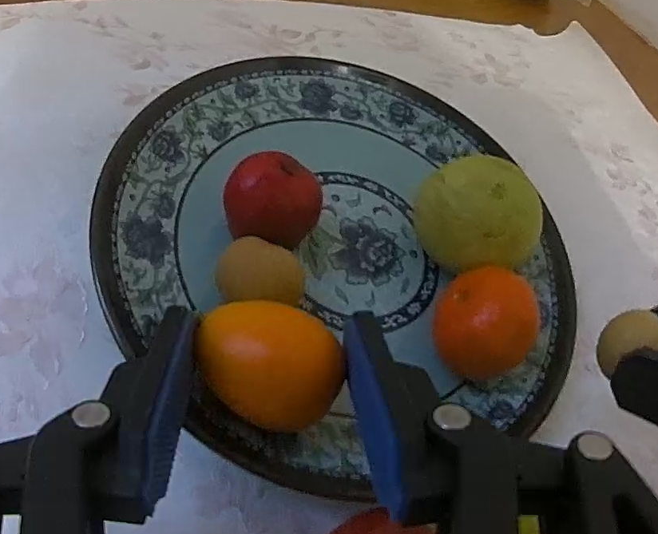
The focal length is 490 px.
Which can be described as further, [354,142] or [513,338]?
[354,142]

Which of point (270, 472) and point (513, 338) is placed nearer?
point (270, 472)

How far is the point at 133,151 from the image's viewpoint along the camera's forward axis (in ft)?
0.498

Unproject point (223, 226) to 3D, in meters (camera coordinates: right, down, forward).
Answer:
(-0.035, -0.014, 0.162)

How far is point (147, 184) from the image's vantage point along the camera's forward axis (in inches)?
6.05

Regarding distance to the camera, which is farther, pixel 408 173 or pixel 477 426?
pixel 408 173

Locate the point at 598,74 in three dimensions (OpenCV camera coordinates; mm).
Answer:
(228, -147, 337)

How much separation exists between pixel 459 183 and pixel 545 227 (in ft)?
0.204

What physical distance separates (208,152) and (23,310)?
0.289 ft

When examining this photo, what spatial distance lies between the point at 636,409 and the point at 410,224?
11.0 centimetres

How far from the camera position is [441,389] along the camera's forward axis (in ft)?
0.507

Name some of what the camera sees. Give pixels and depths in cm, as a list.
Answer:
- red apple (272, 199): 14.4 cm
- green pear (478, 211): 15.5 cm
- orange oval fruit (268, 365): 10.9 cm
- blue patterned plate (159, 164): 16.0 cm
- brown kiwi (259, 271): 13.3 cm

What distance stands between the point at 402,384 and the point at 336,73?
0.512 feet

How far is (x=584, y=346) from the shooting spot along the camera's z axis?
0.624 feet

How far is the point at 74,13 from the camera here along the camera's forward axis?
0.216 m

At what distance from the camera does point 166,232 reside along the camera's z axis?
0.496 ft

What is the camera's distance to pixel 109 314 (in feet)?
0.391

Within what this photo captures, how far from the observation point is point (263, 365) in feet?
0.359
